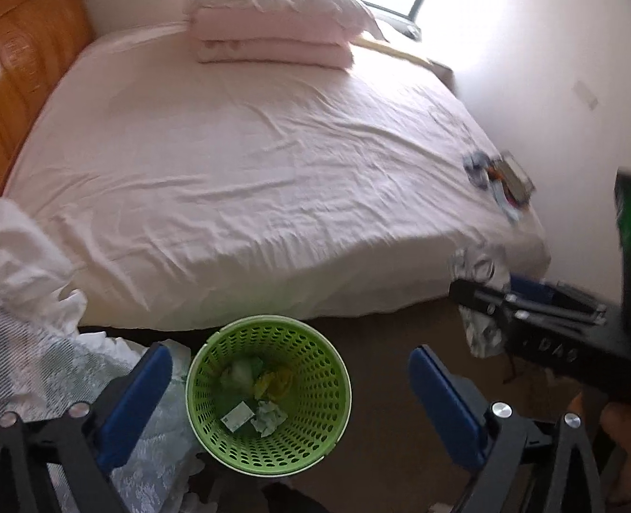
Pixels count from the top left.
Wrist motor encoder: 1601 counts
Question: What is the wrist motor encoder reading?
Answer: 1601 counts

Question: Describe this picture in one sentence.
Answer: A robot gripper is in a bedroom, near a green perforated bin with some litter in it, in front of a bed with a pale sheet and folded pink bedding.

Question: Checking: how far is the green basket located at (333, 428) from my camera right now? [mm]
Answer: 427 millimeters

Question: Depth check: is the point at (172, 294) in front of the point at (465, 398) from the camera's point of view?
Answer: no

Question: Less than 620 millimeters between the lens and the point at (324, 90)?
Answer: no

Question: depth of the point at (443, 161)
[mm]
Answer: 919 millimeters

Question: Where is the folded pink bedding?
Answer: It is stacked on top of the bed, toward the far side.

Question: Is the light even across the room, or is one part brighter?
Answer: It is uneven, with the upper right near the window much brighter than the floor.

